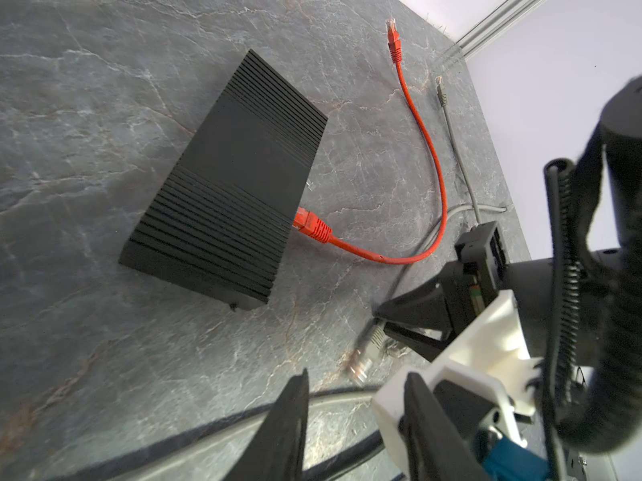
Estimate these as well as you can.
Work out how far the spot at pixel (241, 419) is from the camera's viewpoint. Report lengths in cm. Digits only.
15.2
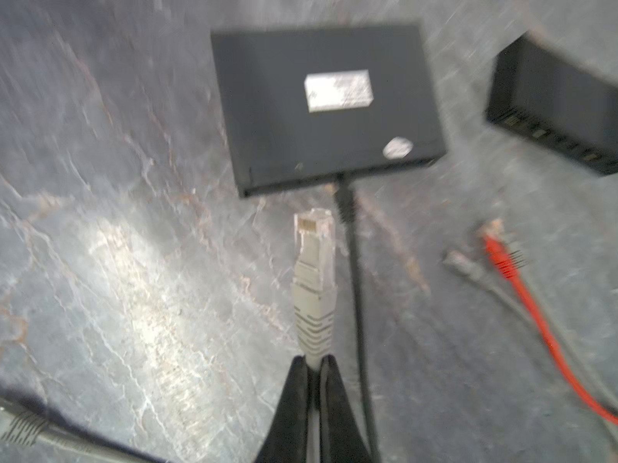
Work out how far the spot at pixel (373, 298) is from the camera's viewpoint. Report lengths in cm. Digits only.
20.1
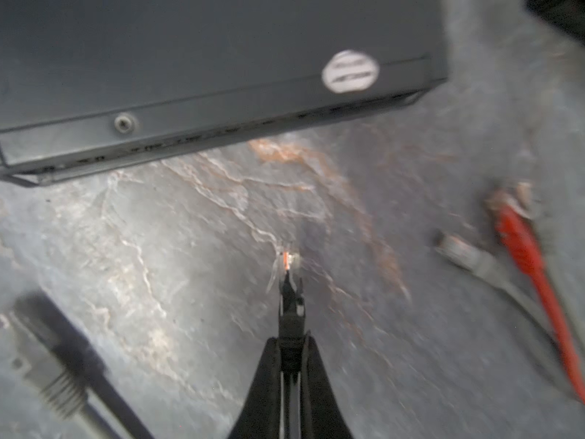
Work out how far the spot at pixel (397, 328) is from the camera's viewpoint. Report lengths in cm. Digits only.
13.6
